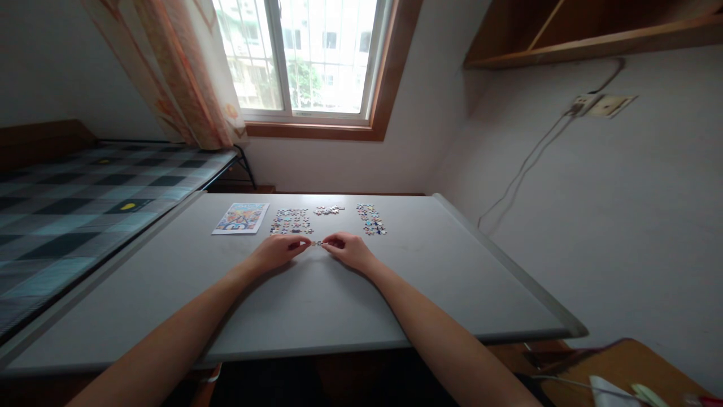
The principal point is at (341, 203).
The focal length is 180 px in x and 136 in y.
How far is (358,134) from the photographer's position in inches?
47.03

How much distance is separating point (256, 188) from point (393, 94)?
1228 millimetres

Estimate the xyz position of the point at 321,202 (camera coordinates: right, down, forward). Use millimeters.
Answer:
(-62, -4, 567)

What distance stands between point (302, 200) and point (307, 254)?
0.824ft

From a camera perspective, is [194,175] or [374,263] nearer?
[374,263]

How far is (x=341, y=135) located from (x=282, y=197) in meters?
0.865

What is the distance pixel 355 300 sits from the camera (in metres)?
0.312

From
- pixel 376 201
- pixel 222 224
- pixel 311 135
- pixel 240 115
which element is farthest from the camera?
pixel 311 135

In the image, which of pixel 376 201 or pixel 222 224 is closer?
pixel 222 224

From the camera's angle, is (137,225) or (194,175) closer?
(137,225)

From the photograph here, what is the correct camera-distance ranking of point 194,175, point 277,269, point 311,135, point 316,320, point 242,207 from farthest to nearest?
point 311,135 → point 194,175 → point 242,207 → point 277,269 → point 316,320

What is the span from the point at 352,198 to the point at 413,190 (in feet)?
3.576

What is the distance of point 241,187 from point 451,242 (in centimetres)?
133.0

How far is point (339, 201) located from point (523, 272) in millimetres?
482

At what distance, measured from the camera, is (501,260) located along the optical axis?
0.406m

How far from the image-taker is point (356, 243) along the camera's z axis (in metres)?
0.349

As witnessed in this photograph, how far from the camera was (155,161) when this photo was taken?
0.910m

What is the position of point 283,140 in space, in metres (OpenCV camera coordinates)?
(-0.381, -0.557, 1.193)

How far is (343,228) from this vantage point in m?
0.476

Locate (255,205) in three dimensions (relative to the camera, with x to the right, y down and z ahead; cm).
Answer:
(-25.7, 0.7, 54.0)

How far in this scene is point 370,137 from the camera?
47.75 inches

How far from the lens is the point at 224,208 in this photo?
1.698ft

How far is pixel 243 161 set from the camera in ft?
3.885
